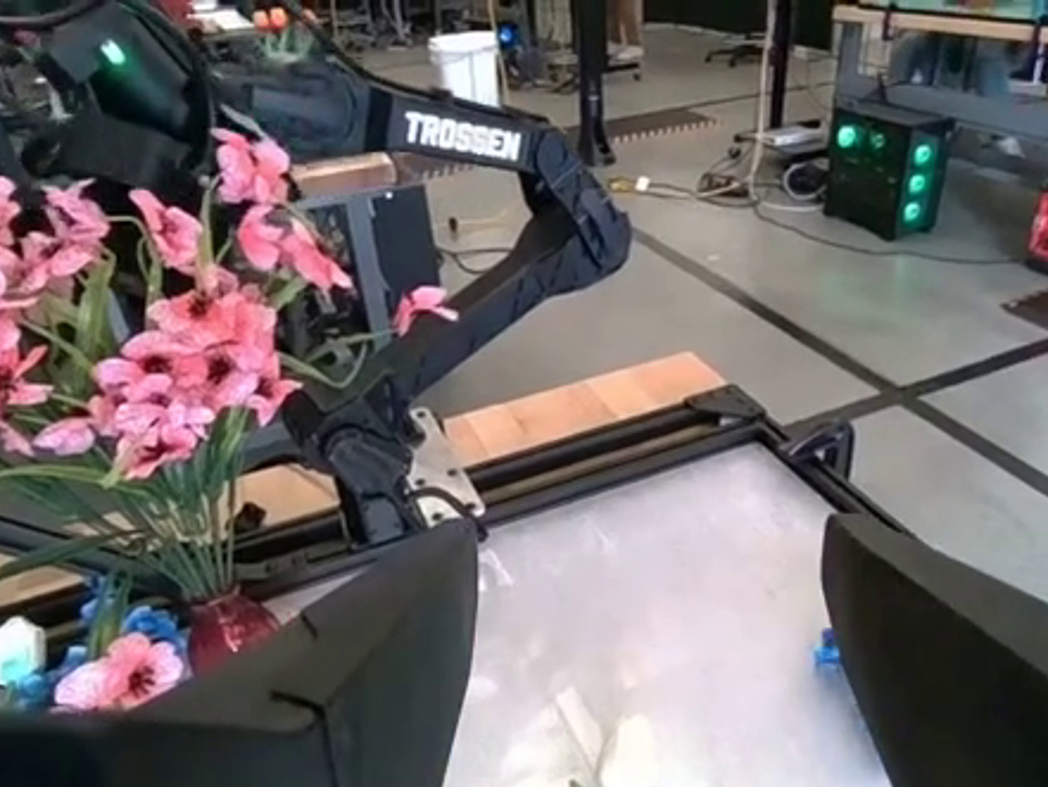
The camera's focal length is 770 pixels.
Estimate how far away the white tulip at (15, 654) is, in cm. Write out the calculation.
True size ≈ 4.8 cm
Edges: (15, 616), (15, 683)
Apparent size = 683 - 616 = 67 px
Distance from the camera = focal length * true size / apparent size = 770 * 4.8 / 67 = 55.2 cm
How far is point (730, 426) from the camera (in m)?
0.762
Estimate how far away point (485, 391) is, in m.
2.584
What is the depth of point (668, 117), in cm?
526.7
